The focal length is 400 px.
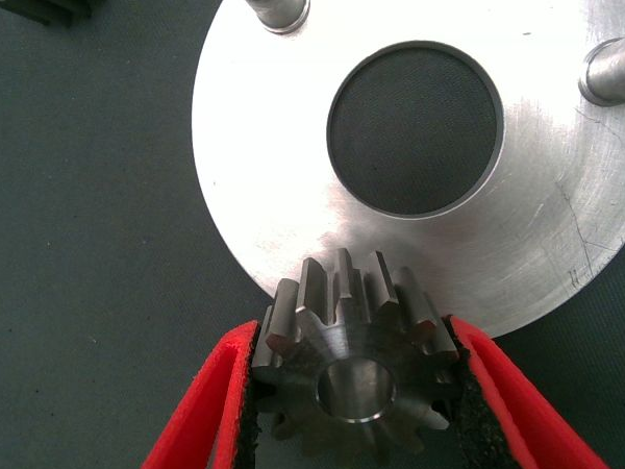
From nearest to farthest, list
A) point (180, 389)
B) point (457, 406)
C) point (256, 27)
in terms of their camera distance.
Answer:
1. point (457, 406)
2. point (256, 27)
3. point (180, 389)

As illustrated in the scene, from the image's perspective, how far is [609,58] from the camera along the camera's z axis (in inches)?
3.84

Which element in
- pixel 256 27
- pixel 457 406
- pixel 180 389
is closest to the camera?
pixel 457 406

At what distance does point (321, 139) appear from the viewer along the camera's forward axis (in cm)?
12.1

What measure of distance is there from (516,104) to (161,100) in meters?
0.11

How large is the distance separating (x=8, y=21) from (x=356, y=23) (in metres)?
0.12

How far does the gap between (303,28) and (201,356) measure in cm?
11.5

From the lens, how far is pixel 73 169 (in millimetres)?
141

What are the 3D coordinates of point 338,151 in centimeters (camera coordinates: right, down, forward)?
(0.8, -2.6, 12.6)

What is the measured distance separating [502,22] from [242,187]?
0.09 metres

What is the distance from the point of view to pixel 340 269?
9.2cm

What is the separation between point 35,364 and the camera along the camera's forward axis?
159 mm

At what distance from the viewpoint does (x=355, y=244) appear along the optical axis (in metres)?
0.12

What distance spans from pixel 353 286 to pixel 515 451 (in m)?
0.04

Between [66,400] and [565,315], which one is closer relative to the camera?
[565,315]

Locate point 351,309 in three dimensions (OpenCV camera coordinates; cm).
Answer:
(0.8, 1.4, 7.8)

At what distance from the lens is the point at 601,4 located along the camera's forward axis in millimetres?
104

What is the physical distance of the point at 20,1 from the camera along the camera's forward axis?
0.12 meters

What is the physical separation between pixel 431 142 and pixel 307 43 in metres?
0.05

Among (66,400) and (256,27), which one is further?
(66,400)

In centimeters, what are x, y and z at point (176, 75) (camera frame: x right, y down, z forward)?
(-4.4, -5.1, 13.0)

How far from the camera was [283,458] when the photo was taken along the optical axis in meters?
0.15

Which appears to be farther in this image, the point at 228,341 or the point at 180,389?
the point at 180,389
